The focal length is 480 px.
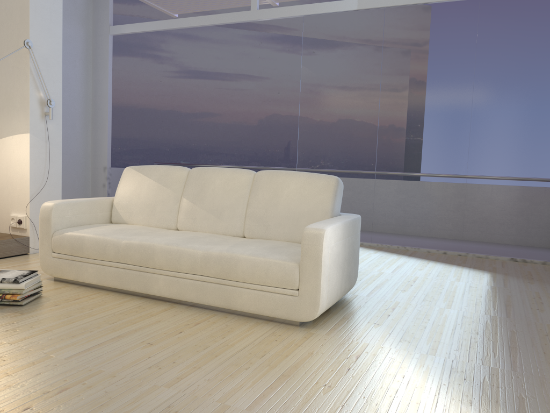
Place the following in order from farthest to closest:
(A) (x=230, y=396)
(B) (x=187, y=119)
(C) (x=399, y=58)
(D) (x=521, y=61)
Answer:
(B) (x=187, y=119) → (C) (x=399, y=58) → (D) (x=521, y=61) → (A) (x=230, y=396)

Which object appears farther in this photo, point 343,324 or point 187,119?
point 187,119

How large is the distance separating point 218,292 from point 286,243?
1.87 feet

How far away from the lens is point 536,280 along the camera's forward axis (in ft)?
13.5

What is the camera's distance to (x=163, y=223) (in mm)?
3643

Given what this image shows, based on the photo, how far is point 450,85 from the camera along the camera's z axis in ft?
17.0

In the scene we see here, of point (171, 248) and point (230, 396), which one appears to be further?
point (171, 248)

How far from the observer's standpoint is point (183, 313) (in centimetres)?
279

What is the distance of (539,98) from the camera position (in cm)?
484

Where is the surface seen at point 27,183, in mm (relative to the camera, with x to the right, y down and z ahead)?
(-2221, -205, 4277)

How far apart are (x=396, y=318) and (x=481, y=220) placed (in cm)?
276

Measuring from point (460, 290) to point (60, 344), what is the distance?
281 centimetres

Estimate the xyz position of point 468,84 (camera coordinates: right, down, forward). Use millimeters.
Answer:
(2075, -1310, 5105)

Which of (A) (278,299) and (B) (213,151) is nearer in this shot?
(A) (278,299)

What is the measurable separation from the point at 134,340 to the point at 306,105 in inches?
164

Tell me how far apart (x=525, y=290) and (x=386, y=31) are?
3.23 m

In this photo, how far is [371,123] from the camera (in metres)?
5.56

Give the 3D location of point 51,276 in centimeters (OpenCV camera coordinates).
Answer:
(-161, 50, 342)

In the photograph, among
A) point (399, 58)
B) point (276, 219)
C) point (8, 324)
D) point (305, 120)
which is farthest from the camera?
point (305, 120)

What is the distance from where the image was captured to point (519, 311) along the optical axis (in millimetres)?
3130

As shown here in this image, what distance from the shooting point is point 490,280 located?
403 centimetres

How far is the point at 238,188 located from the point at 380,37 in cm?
308

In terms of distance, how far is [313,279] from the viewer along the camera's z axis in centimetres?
257
